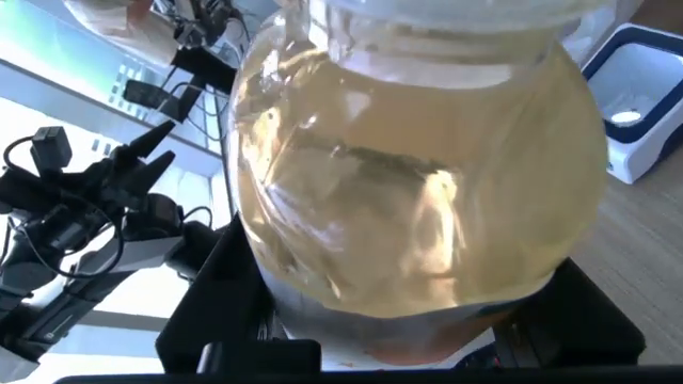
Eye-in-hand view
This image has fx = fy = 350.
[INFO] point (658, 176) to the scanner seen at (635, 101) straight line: 7.8 cm.
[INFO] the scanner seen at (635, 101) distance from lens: 30.8 cm.
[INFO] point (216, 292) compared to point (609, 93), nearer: Point (216, 292).
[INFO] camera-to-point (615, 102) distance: 32.1 cm.
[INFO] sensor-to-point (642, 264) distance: 31.1 cm.
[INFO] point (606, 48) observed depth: 33.9 cm.
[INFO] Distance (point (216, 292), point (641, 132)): 36.7 cm.
